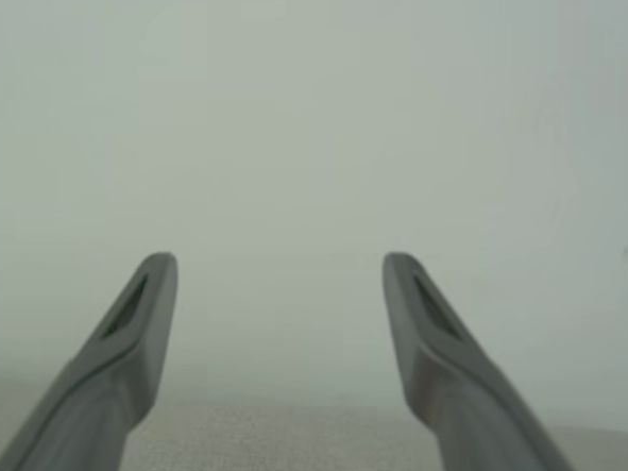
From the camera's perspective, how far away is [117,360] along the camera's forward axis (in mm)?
77

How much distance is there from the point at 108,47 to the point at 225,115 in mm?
152

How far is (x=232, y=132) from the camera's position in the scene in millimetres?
574

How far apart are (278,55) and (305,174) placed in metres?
0.129

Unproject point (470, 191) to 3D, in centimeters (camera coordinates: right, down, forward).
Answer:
(16.6, -4.8, 57.0)

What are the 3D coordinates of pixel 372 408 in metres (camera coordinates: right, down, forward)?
(0.071, 0.214, 0.649)

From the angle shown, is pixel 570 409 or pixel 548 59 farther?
pixel 570 409

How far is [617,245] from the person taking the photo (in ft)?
1.878

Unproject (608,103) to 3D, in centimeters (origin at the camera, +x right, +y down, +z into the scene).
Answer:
(29.1, -13.2, 53.4)

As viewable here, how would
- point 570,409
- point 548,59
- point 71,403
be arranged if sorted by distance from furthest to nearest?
1. point 570,409
2. point 548,59
3. point 71,403

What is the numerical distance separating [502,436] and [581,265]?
0.575 m

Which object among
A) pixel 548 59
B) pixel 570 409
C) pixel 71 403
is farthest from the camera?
pixel 570 409

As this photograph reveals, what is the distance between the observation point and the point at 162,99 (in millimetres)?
571

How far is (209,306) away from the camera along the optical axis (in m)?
0.632

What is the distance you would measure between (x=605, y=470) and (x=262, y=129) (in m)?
0.440

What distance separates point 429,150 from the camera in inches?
22.10

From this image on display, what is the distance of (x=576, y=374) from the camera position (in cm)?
61.7

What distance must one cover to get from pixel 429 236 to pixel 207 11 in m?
0.342

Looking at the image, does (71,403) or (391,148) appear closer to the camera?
(71,403)

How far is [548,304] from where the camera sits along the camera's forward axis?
597mm

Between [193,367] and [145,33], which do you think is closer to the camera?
[145,33]

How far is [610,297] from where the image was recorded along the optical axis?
58.9cm

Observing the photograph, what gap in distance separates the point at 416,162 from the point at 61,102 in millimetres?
412
